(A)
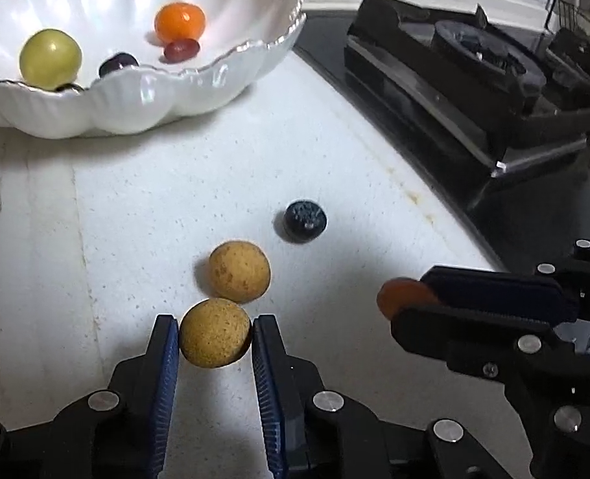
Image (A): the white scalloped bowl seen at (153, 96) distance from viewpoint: 7 in
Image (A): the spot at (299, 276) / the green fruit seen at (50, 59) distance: 9 in
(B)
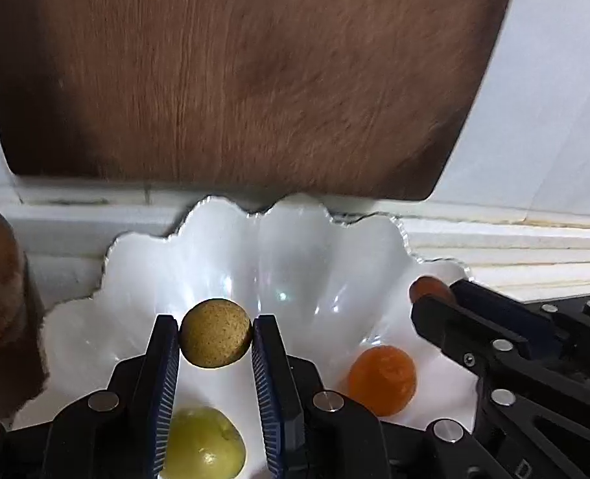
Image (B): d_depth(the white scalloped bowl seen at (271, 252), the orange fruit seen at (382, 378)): 2 in
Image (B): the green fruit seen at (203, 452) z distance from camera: 7 in
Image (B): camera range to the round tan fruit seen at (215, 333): 4 in
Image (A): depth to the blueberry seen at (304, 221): 8 in
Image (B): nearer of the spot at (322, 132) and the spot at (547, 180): the spot at (322, 132)
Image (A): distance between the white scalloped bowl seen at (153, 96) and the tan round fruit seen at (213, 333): 5 in
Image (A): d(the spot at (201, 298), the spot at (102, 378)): 2 in
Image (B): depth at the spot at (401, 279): 11 in
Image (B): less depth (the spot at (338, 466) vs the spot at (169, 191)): the spot at (338, 466)
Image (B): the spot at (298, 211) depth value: 11 in
